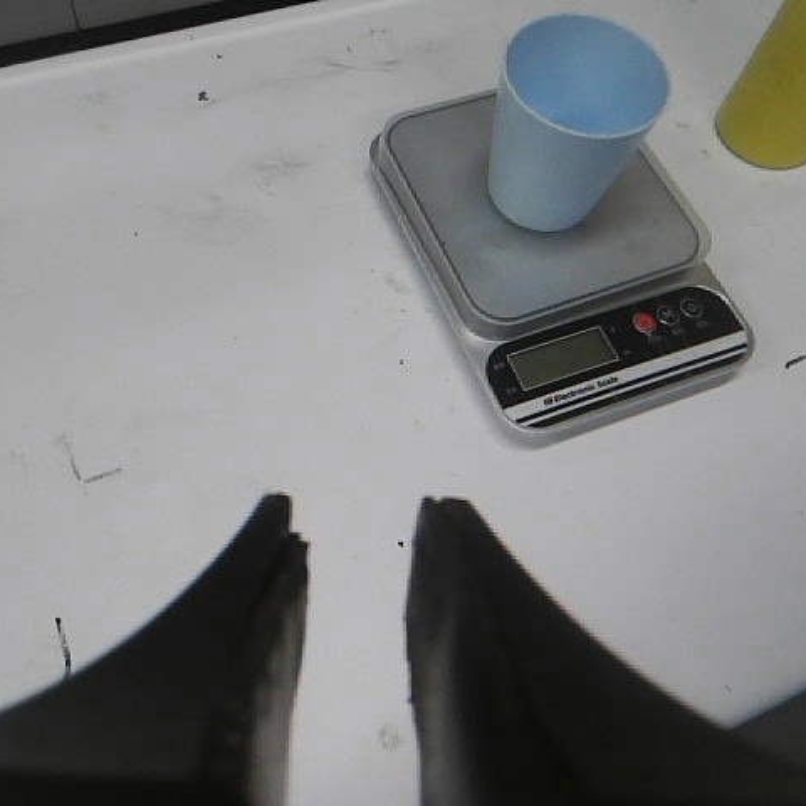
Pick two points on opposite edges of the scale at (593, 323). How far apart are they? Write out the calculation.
True size: about 14.8 cm
Edges: (443, 307), (677, 189)
Size in pixels = sqrt((677 - 443)^2 + (307 - 189)^2) = 262 px
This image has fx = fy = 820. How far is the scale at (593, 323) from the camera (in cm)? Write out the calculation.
Depth = focal length * true size / size in pixels = 820 * 14.8 / 262 = 46.3 cm
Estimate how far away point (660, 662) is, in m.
0.366
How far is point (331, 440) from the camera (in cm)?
40.5
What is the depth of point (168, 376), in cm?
41.5
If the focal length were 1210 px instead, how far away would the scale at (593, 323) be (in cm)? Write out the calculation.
Depth = focal length * true size / size in pixels = 1210 * 14.8 / 262 = 68.4 cm
